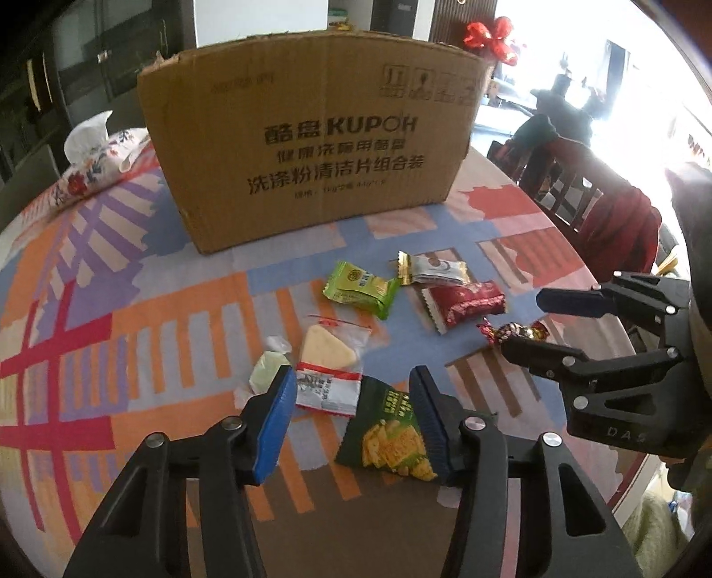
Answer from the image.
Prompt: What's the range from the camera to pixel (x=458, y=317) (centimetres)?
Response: 16.7 centimetres

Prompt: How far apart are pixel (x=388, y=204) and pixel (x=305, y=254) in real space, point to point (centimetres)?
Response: 8.3 centimetres

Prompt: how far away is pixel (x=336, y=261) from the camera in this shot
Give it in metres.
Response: 0.198 metres

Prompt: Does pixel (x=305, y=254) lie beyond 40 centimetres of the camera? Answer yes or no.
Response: no

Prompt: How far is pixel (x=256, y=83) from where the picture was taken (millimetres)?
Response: 101 millimetres

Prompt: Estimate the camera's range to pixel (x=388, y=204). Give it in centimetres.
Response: 22.0 centimetres

